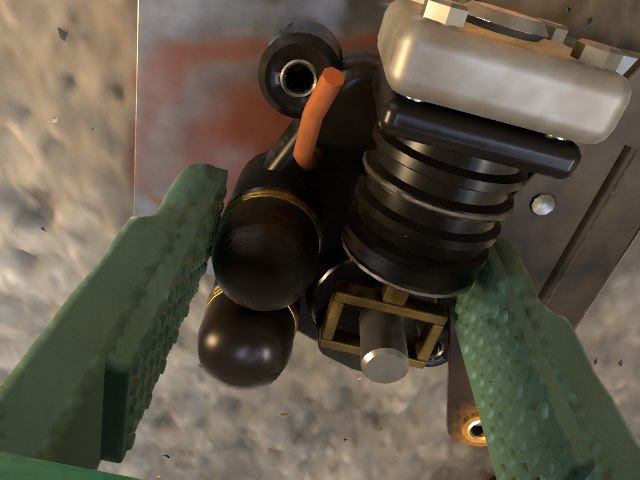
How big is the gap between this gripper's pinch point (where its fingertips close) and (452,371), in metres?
0.06

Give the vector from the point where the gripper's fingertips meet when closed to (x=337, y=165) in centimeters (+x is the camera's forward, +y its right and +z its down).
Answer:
(-0.8, -0.2, -1.5)

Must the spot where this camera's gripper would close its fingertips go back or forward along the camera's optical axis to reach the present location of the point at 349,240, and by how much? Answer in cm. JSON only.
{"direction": "back", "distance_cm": 2.3}

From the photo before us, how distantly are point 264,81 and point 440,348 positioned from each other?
0.10 meters

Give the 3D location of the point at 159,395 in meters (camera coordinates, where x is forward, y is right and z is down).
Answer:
(0.259, -0.079, 0.077)

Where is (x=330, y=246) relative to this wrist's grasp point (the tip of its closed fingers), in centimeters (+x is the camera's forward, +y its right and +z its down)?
(0.5, -0.4, 0.6)

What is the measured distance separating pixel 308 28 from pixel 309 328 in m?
0.09

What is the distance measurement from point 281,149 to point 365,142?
2.2cm

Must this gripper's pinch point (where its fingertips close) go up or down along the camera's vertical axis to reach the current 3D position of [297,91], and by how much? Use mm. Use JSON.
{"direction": "up", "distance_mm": 32}

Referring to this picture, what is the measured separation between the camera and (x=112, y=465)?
0.29 metres

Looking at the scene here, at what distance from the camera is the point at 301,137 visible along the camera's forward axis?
118mm

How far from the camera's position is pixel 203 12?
15.8cm

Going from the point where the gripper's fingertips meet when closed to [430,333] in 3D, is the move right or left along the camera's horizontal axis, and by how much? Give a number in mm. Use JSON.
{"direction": "right", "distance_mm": 22}

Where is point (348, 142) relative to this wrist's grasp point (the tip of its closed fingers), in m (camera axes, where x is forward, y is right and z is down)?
(-0.011, 0.001, -0.020)

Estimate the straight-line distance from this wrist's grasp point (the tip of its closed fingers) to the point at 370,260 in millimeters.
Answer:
31

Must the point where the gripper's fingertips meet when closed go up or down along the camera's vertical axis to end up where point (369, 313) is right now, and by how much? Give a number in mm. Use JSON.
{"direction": "down", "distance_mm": 24}

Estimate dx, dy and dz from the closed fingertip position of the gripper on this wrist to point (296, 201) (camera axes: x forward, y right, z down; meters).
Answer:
(-0.017, -0.012, -0.005)

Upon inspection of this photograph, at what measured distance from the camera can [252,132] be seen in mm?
176

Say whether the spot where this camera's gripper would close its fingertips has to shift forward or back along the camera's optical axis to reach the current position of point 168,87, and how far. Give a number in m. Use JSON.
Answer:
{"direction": "forward", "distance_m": 0.024}

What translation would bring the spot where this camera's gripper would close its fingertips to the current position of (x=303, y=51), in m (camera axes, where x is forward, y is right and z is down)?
(-0.021, -0.010, -0.040)
